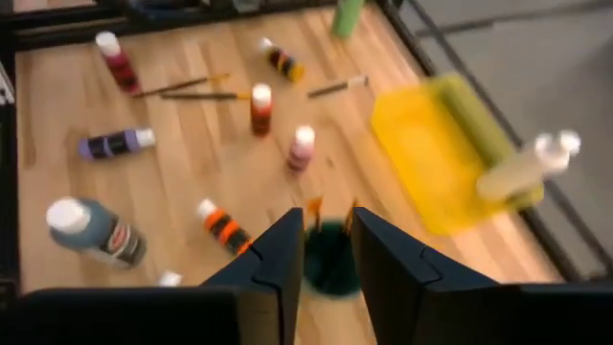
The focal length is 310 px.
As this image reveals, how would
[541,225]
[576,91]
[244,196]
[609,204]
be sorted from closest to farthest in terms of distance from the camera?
[244,196] < [541,225] < [609,204] < [576,91]

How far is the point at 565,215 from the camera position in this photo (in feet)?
5.006

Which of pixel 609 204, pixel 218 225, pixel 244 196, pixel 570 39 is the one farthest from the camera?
pixel 570 39

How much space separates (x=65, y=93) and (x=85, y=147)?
14.2cm

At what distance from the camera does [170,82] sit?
21.59 inches

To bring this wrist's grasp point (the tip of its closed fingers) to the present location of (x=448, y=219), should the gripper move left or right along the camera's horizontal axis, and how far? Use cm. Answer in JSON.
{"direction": "right", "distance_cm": 22.2}

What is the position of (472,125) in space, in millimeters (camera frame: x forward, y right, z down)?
(571, 309, -83)

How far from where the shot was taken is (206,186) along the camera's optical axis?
1.558 feet

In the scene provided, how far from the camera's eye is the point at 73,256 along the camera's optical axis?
1.336ft

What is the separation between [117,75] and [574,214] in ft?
6.495

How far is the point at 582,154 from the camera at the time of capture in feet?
5.619

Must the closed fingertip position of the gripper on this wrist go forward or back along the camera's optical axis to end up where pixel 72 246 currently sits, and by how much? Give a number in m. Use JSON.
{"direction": "forward", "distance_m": 0.186}

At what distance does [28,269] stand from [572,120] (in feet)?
7.997

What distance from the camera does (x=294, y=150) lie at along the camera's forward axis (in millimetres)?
445

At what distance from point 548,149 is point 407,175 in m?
0.188

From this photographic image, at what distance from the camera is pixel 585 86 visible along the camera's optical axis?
1958 mm

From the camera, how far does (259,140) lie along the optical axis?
522 millimetres

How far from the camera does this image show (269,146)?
0.520 meters

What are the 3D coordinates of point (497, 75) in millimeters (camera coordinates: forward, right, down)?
(1903, 1189, -583)

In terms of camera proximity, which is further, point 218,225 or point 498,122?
point 498,122

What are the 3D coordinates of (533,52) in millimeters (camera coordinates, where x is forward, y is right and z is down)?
(2044, 1514, -779)

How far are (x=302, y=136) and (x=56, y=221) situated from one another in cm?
27.8

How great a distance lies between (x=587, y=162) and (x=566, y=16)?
1.275m

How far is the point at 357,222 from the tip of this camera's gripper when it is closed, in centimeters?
1.5

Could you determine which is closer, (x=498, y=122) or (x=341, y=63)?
(x=341, y=63)

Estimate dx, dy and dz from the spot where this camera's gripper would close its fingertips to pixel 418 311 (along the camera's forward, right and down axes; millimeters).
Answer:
(-51, 11, 8)
